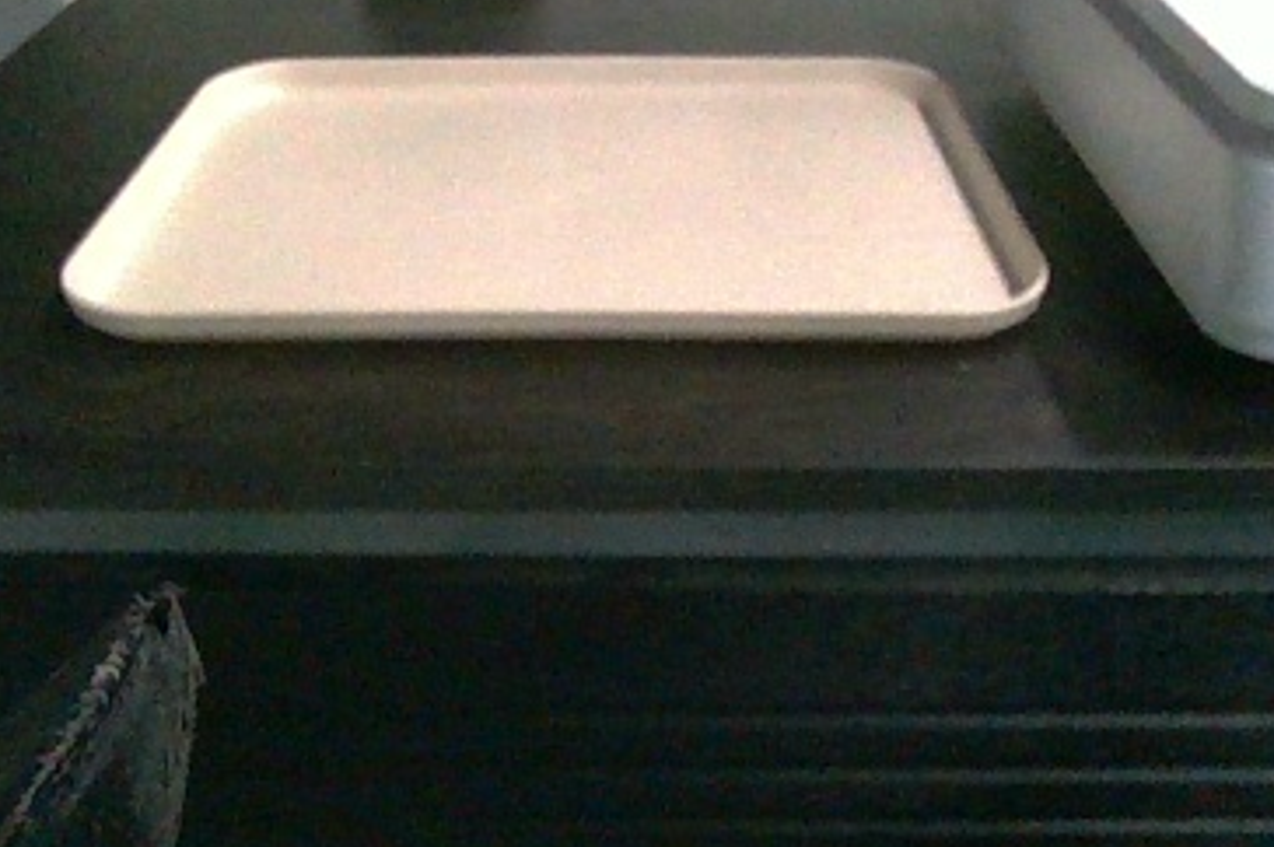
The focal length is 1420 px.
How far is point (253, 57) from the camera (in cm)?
63.8
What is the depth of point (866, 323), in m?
0.405
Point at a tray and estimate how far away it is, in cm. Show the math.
Location: (764, 197)
Endpoints: (117, 197), (1006, 197)
Span in the image = 1006 − 117 = 889 px
True span ≈ 29.9 cm
Depth = focal length × true span ÷ span in the image = 1420 × 29.9 ÷ 889 = 47.8 cm
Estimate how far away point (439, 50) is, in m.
0.645
